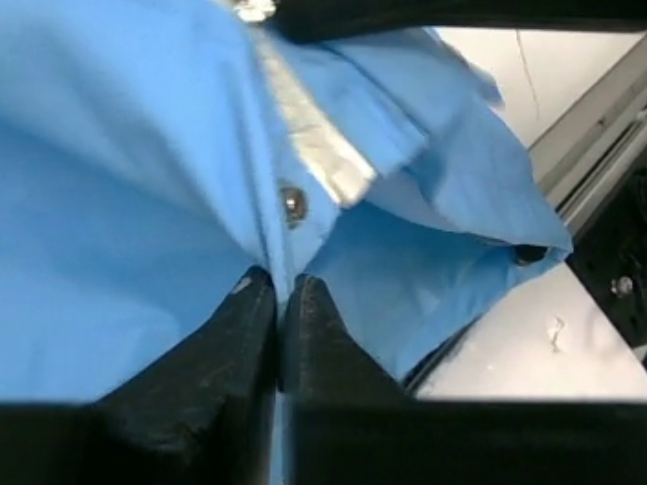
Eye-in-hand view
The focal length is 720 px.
[INFO] end effector approach distance the snap button located at (295, 203) (m): 0.010
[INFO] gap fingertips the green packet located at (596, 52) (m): not in frame
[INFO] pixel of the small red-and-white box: not visible
